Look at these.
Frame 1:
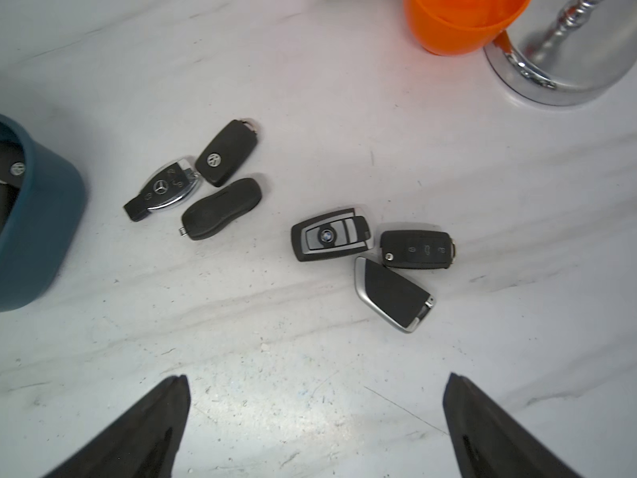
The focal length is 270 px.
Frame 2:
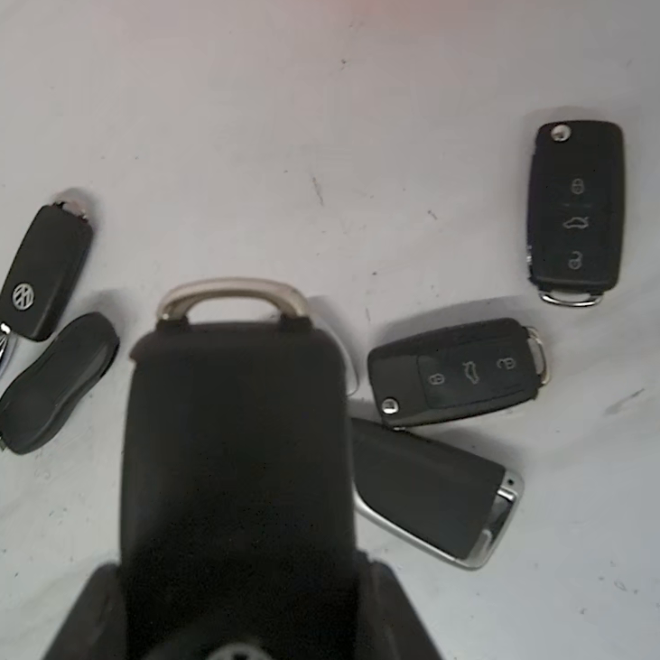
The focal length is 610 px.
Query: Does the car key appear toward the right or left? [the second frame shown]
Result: right
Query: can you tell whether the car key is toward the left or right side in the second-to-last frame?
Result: left
